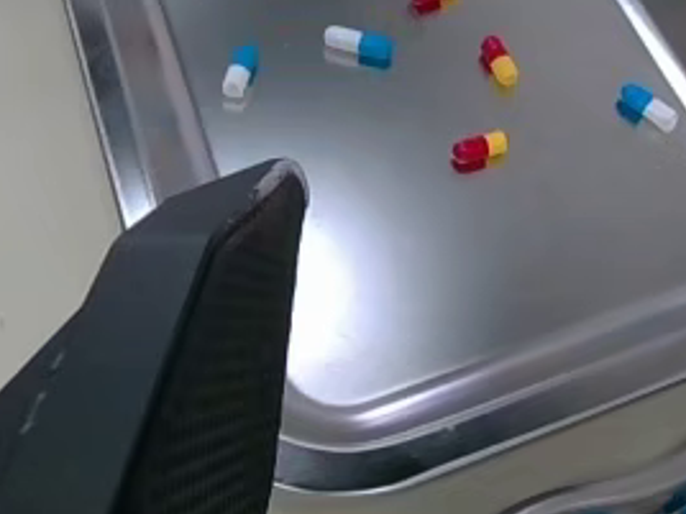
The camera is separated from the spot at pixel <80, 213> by 30.0cm.
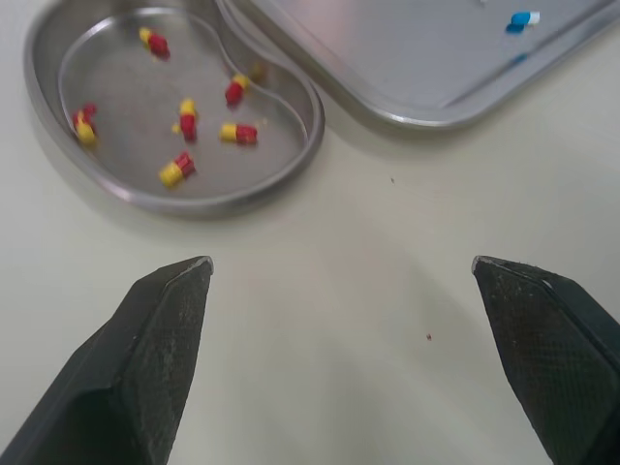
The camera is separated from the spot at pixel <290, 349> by 15.6cm.
